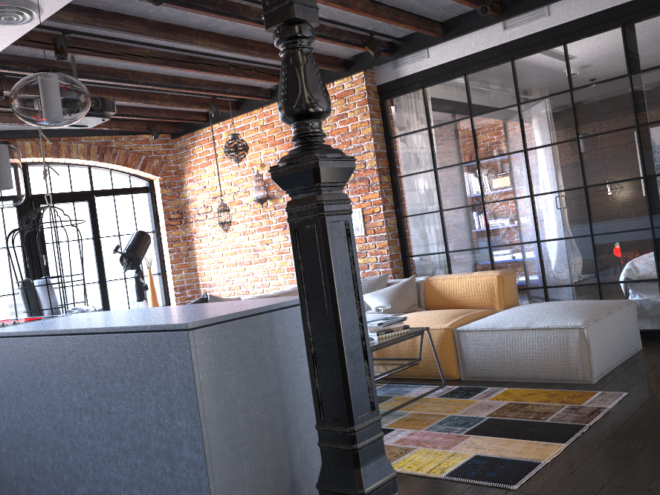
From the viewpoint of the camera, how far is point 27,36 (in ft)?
14.3

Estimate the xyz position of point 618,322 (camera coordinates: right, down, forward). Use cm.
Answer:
(186, 48, 428)

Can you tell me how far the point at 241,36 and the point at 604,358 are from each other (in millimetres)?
3481

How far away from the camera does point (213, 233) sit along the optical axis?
7649 mm

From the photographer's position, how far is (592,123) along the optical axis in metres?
5.02

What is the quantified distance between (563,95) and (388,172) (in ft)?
5.63

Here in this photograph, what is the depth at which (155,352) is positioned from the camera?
2.02m

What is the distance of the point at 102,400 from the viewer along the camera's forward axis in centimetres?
225

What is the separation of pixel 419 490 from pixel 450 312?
2.32 meters

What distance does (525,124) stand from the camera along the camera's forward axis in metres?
5.36

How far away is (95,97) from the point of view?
470cm

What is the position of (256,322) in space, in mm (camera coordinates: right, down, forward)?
(-238, 240, 2116)

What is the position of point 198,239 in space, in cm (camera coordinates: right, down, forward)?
(-157, -9, 784)

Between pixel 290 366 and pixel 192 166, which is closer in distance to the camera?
pixel 290 366

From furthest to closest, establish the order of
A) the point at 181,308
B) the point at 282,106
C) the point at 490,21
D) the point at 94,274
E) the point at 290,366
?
the point at 94,274 → the point at 490,21 → the point at 181,308 → the point at 290,366 → the point at 282,106

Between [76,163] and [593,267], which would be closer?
[593,267]

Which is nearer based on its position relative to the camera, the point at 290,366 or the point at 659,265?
the point at 290,366

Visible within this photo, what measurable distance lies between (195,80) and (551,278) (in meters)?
3.59

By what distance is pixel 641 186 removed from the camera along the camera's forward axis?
485 cm

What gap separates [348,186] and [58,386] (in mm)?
4200

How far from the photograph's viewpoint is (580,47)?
16.5 feet

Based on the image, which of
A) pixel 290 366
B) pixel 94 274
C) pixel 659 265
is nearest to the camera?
pixel 290 366

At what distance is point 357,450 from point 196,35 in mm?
3735
